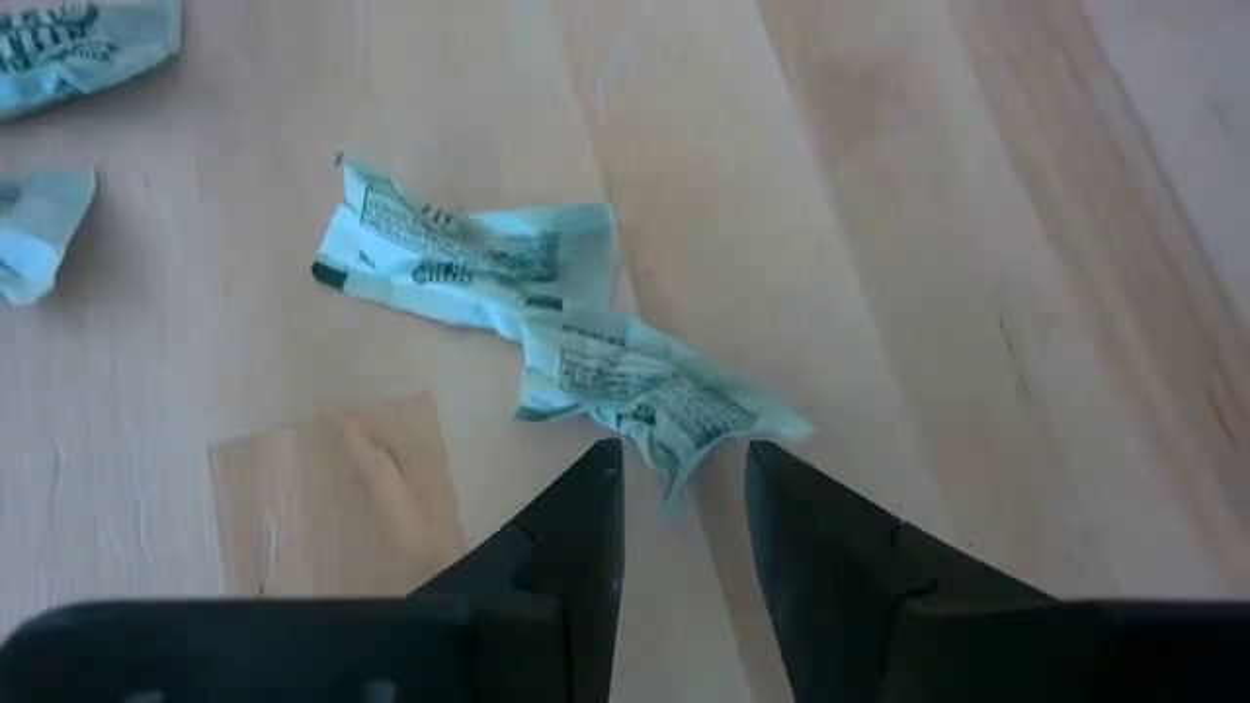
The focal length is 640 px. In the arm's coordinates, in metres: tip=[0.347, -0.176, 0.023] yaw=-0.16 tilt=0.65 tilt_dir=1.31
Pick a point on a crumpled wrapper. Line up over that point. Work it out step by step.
Crumpled wrapper: pixel (645, 391)
Where the gripper would land: (687, 468)
Offset right in the image ≈ -0.007 m
Offset up in the image ≈ 0.014 m
Image right, in the arm's axes = (cos(yaw), sin(yaw)) = (cos(-0.16), sin(-0.16)) = (0.987, -0.159)
Image up, in the arm's axes = (-sin(yaw), cos(yaw)) = (0.159, 0.987)
Move = offset right × image right + offset up × image up = -0.007 × (0.987, -0.159) + 0.014 × (0.159, 0.987) = (-0.005, 0.015) m
Target = tip + move = (0.347, -0.176) + (-0.005, 0.015) = (0.342, -0.161) m
Distance to move = √((-0.005)² + 0.015²) = 0.016 m
Lined up to begin with (within 0.02 m)? 0.016 < 0.02, so yes
